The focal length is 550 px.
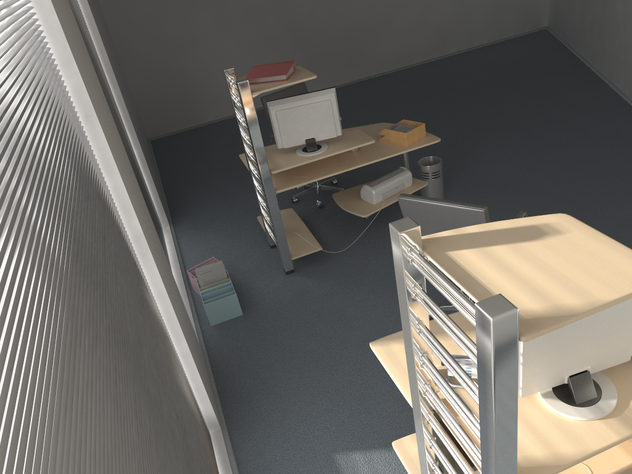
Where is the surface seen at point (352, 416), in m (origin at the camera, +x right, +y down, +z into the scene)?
(0.21, 1.01, 3.06)

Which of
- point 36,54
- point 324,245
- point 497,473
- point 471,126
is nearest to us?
point 497,473

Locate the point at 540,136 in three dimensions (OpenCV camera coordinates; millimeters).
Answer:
(2362, -1056, 5762)

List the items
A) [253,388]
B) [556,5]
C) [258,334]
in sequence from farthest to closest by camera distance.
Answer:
1. [556,5]
2. [258,334]
3. [253,388]

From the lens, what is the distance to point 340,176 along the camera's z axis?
581cm

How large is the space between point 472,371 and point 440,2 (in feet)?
26.5

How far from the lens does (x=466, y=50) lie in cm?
913

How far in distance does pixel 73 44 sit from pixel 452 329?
6.03ft

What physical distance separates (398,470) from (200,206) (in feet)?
12.4

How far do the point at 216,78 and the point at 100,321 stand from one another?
7.21 m

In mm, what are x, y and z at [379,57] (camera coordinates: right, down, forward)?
(1016, -2852, 8708)

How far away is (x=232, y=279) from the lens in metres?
4.48

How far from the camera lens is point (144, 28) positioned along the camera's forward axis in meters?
7.41

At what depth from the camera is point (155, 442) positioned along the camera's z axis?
57.7 inches

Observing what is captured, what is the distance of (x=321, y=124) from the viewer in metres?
4.11

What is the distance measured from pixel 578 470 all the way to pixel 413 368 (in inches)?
24.1

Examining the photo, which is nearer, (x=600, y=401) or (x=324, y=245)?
(x=600, y=401)

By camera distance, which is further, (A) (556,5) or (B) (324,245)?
(A) (556,5)

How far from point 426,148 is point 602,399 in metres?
4.50

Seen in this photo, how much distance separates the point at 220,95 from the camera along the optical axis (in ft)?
26.7

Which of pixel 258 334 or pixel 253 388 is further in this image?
pixel 258 334

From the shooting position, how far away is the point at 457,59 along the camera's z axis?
8.81 m

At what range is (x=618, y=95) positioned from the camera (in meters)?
6.34
